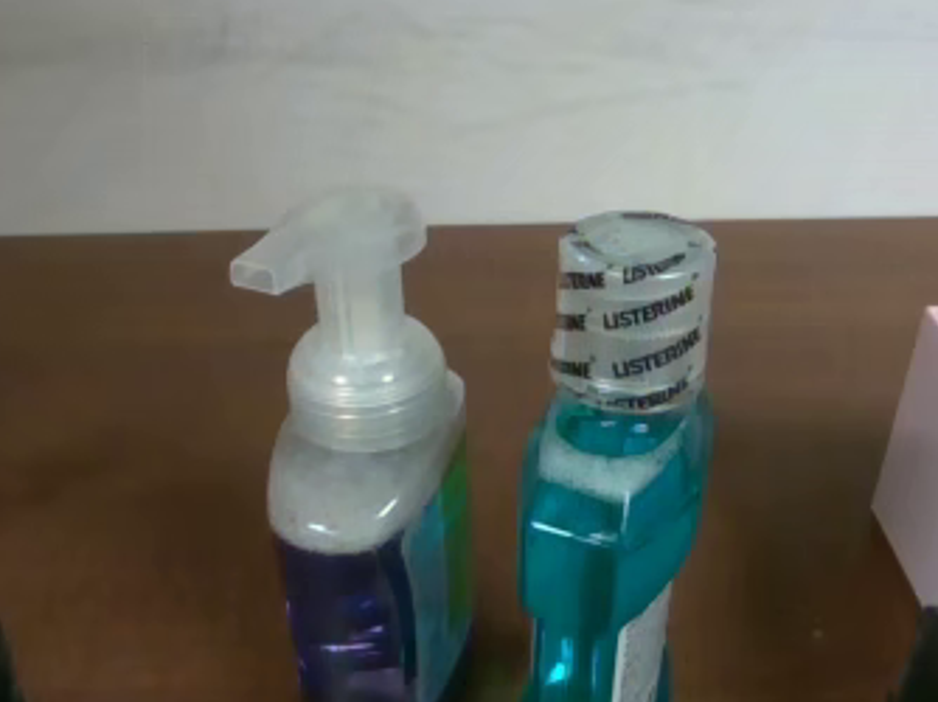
- the bottle @ x=369, y=495 left or right of hand: Left.
- gripper advance to level with the bottle @ x=369, y=495: 11.4 cm.
